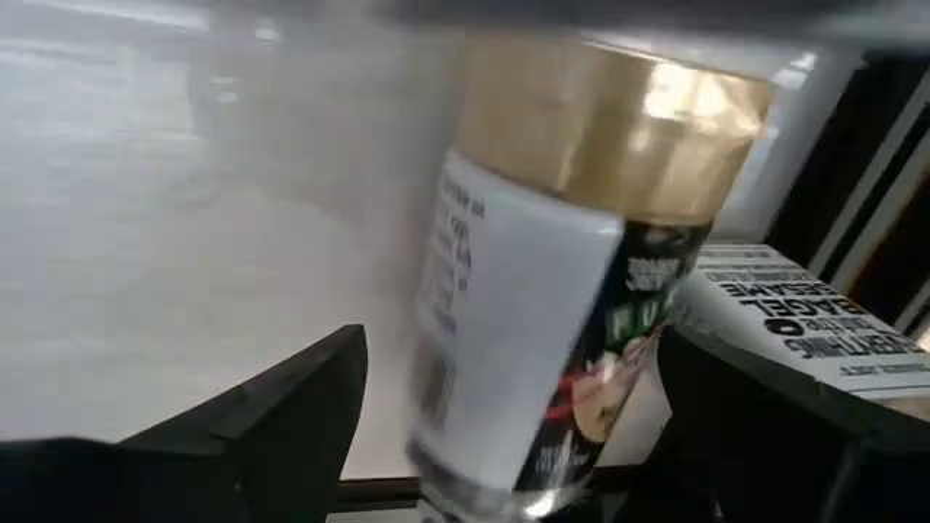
Which is nearer the gripper, the gold-capped spice jar at pixel (558,276) or the flat white label at pixel (797,323)? Tell me briefly.
Answer: The gold-capped spice jar is the closer one.
